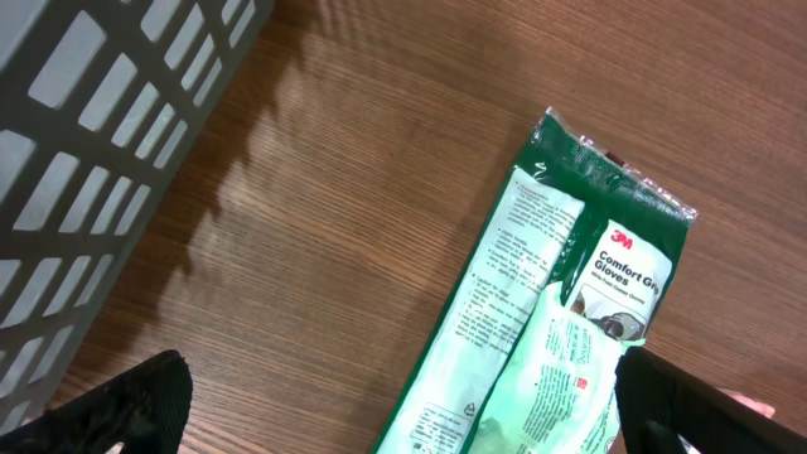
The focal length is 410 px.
> Would moving the grid @ column 119, row 67 leftward in the camera view bring it horizontally closer to the packet @ column 556, row 238?
A: no B: yes
A
> If the arm slides the grid @ column 119, row 67 to the left in the image, does that move it away from or toward the packet @ column 556, row 238?
A: toward B: away from
B
